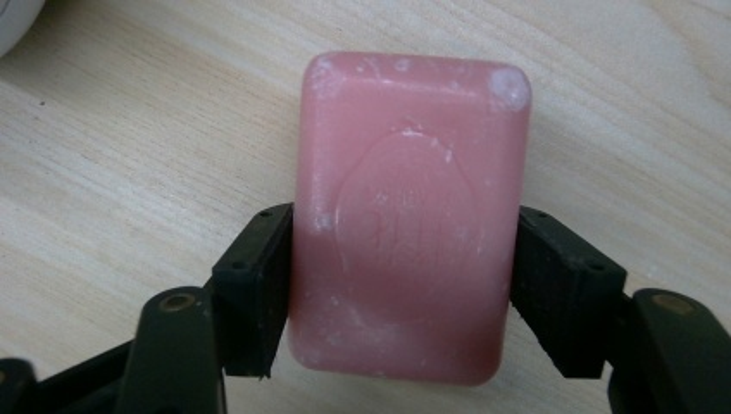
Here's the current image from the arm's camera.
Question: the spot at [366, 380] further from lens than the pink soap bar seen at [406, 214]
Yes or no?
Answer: Yes

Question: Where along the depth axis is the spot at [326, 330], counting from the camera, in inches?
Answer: 3 in

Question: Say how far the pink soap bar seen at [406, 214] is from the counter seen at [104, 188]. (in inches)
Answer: 4 in

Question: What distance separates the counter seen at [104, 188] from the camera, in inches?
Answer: 5 in

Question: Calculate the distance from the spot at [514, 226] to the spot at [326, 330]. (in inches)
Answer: 2 in

